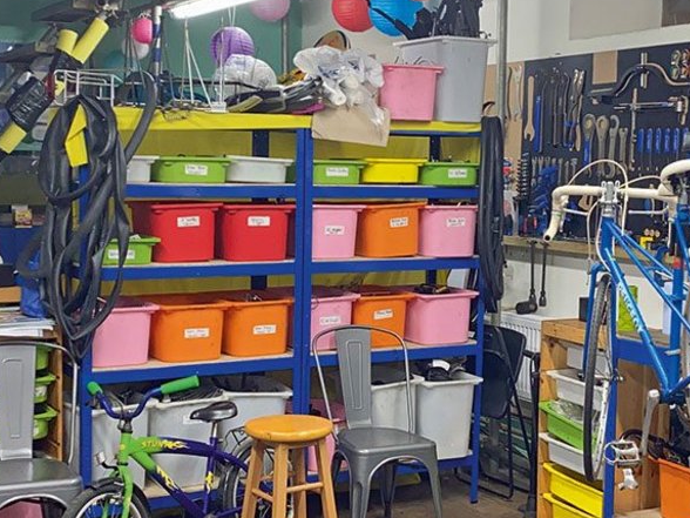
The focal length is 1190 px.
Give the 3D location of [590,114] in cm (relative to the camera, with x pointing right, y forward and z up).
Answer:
(121, 583, 71)

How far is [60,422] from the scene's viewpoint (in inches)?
193

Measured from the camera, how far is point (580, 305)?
5465 millimetres

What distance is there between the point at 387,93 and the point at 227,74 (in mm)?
1141

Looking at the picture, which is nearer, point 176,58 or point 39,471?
point 39,471

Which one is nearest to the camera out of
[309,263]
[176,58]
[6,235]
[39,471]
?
[39,471]

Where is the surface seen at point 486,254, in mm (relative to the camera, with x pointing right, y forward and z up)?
(686, 5754, 23)

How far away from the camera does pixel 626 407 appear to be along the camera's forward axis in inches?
190

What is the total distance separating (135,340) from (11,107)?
2.13m

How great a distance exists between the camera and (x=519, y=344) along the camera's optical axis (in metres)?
5.90

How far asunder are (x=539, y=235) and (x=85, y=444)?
258 centimetres

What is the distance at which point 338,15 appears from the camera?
6.09 m

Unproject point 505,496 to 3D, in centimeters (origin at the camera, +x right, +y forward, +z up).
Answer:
(80, 588, -118)

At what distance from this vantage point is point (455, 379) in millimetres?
5720

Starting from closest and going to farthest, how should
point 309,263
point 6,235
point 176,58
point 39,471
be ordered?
point 39,471
point 309,263
point 6,235
point 176,58

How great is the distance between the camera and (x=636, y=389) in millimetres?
4839

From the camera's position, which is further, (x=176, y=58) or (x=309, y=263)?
(x=176, y=58)

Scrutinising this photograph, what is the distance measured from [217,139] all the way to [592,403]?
2.40m

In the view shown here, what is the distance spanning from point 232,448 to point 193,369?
1.32 feet

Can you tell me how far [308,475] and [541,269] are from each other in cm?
181

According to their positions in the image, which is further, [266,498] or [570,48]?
[570,48]

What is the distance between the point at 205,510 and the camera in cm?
482

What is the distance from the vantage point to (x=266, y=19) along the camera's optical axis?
772cm
